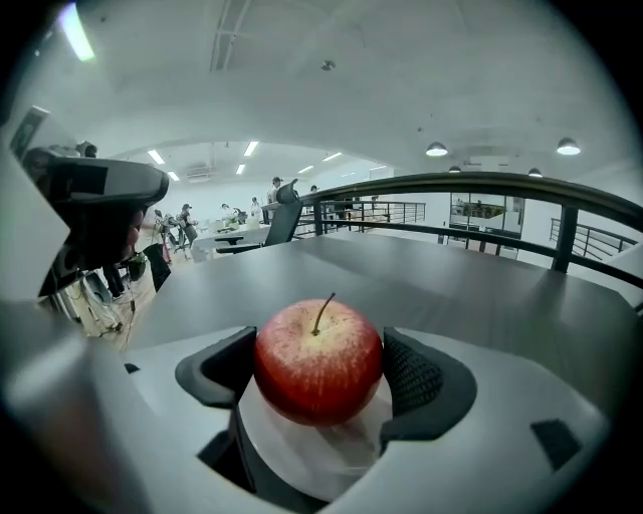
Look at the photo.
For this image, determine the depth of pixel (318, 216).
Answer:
About 1.234 m
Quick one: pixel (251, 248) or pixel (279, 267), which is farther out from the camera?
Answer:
Pixel (251, 248)
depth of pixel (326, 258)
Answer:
About 0.431 m
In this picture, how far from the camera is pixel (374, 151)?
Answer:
About 3.315 m
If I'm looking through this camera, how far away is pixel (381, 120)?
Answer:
About 2.894 m
